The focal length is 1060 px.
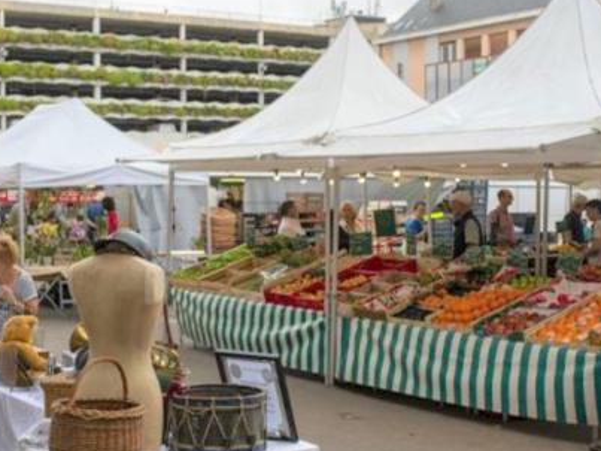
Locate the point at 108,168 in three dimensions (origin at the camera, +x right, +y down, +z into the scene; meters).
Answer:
(-2.68, -0.80, 14.70)

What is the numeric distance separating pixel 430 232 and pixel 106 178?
690 centimetres

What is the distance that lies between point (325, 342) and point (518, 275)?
1.83m

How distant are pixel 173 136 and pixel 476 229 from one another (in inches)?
2438

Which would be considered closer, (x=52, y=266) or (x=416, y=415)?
(x=416, y=415)

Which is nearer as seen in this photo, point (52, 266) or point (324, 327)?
point (324, 327)

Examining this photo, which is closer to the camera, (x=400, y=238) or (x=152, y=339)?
(x=152, y=339)

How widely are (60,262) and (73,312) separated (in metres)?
0.75

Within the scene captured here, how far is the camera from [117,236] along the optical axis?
3813mm

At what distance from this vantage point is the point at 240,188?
116 ft

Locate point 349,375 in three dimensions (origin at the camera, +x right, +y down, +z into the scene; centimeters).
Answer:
(43, 132, 939)

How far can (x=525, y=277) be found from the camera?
9.47 metres

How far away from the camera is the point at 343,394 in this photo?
932cm

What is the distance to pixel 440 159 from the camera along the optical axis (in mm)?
8648

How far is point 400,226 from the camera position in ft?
87.0

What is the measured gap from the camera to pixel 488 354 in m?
8.07

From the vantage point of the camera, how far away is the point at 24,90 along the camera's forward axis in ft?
258

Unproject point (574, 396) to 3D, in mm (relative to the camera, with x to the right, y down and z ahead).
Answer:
(1909, 1189, 7481)

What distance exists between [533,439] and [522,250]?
4.22m

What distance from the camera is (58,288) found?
51.0 feet

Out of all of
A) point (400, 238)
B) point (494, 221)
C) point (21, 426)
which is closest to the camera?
point (21, 426)

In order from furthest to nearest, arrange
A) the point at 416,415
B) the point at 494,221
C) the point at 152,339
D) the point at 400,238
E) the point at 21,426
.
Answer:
the point at 400,238, the point at 494,221, the point at 416,415, the point at 21,426, the point at 152,339

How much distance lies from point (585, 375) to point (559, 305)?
3.67ft
